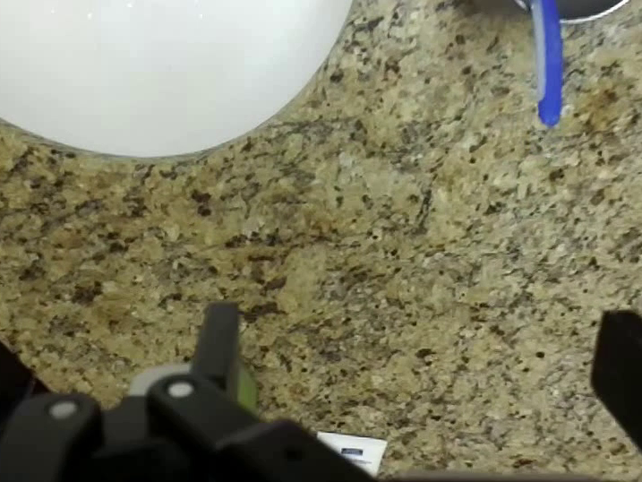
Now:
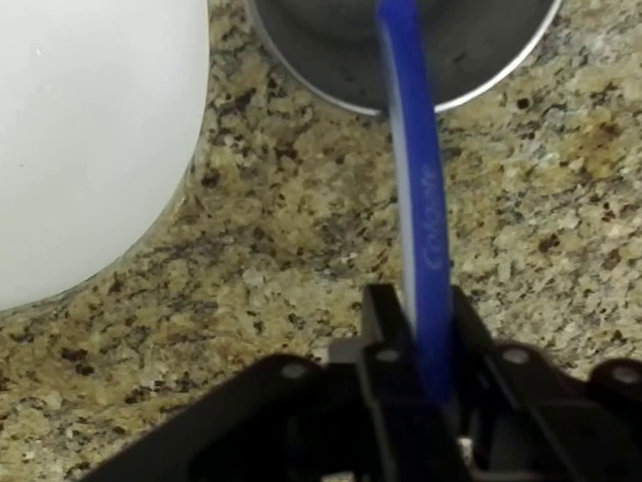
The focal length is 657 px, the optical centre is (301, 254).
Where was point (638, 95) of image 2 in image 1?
[632, 74]
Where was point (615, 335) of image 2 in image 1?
[592, 261]
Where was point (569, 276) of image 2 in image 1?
[566, 204]
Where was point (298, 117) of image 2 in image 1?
[406, 43]
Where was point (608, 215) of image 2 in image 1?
[600, 160]
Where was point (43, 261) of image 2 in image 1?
[193, 123]
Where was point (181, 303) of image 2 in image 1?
[289, 169]
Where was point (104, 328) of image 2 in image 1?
[229, 179]
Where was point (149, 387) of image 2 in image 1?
[247, 236]
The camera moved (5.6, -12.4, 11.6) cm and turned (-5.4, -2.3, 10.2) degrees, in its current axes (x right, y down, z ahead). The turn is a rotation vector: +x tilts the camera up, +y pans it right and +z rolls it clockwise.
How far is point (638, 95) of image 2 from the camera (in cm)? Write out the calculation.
In image 1: (632, 74)
Lens distortion: small
Corrected for the turn = (632, 74) rotated by (5.4, 2.3, -10.2) degrees = (633, -61)
Shift in y = -61 - 95 = -156 px
Pixels from centre = -61 - 254 = -315 px
Depth = (focal length · move down - pixels from centre · move ahead) / shift = (657 · (-12.4) - (-315) · 11.6) / (-156) = (-8146.8 - (-3654)) / (-156) = -4492.8 / (-156) = 28.8 cm
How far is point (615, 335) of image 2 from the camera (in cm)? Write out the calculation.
In image 1: (592, 261)
Lens distortion: small
Corrected for the turn = (592, 261) rotated by (5.4, 2.3, -10.2) degrees = (617, 143)
Shift in y = 143 - 335 = -192 px
Pixels from centre = 143 - 254 = -111 px
Depth = (focal length · move down - pixels from centre · move ahead) / shift = (657 · (-12.4) - (-111) · 11.6) / (-192) = (-8146.8 - (-1287.6)) / (-192) = -6859.2 / (-192) = 35.7 cm
